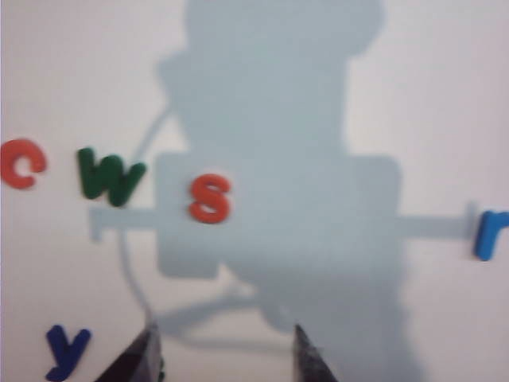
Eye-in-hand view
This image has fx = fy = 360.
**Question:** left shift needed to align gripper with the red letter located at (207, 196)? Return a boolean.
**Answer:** true

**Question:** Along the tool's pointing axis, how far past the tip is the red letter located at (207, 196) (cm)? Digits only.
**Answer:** 8.5

